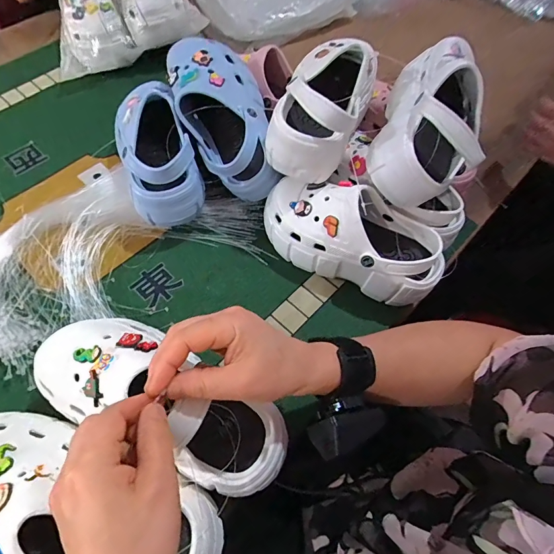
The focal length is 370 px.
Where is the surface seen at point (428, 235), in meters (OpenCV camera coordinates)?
(0.188, -0.052, 0.460)

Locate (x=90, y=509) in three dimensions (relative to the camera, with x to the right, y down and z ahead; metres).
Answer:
(-0.099, 0.124, 0.197)

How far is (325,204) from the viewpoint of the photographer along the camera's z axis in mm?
464

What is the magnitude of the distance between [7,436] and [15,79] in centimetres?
67.2

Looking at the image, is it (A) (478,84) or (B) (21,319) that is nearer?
(A) (478,84)

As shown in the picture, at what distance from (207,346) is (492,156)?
0.688 m

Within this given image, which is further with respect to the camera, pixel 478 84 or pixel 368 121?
pixel 368 121

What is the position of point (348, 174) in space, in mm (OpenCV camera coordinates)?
(102, -147, 527)

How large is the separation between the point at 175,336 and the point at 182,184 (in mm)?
276

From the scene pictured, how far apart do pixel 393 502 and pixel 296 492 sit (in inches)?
5.54

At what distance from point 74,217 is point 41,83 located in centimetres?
36.9

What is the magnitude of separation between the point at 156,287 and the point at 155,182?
13.8cm

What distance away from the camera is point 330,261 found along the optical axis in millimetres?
473

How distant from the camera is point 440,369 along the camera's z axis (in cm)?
34.2

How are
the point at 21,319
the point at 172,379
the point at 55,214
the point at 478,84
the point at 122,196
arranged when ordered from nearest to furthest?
the point at 172,379
the point at 478,84
the point at 21,319
the point at 55,214
the point at 122,196

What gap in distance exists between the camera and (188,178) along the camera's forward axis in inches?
19.20

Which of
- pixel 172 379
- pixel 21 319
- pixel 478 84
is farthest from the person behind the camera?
pixel 21 319

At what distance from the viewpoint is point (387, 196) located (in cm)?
44.8

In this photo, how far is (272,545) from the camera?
1.538 feet

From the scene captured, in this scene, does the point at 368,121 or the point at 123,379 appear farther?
the point at 368,121

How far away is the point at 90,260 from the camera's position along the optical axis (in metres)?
0.498

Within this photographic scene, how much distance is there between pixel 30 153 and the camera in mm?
611

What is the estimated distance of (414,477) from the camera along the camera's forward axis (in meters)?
0.433
